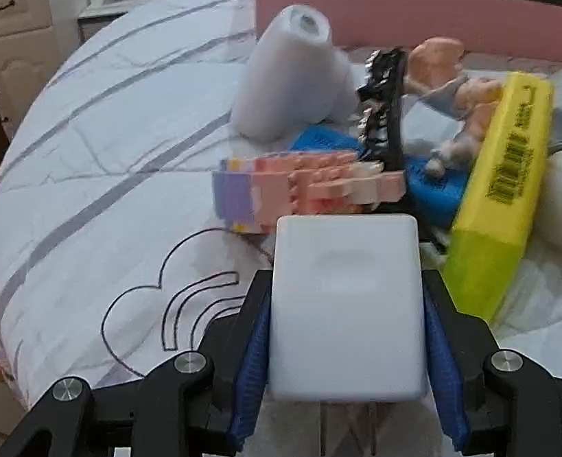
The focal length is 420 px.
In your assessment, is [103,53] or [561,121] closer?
[561,121]

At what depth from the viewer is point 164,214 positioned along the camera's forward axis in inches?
6.21

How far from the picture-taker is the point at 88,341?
0.124 m

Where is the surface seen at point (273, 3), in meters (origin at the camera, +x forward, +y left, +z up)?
(0.234, 0.008, 0.137)

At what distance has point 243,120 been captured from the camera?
0.189 metres

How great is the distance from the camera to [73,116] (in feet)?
0.659

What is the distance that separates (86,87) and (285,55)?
12.6 cm

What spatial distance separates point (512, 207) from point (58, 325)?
0.157m

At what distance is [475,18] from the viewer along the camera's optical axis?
0.775ft

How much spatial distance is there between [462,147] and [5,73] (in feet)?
3.978

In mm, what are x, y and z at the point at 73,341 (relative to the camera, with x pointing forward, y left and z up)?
(124, 69, -38)

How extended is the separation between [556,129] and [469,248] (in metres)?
0.075

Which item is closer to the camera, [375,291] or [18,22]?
[375,291]

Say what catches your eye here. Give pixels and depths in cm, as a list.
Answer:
- yellow box [504,188]: 12.7 cm
- pink brick model [299,188]: 13.1 cm
- white plug-in charger [346,310]: 10.4 cm
- white roll [284,78]: 17.6 cm
- striped quilt [92,147]: 18.4 cm

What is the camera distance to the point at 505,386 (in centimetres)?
6.9

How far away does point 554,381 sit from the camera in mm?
66

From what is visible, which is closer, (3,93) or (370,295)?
(370,295)

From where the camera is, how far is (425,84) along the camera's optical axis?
165 millimetres
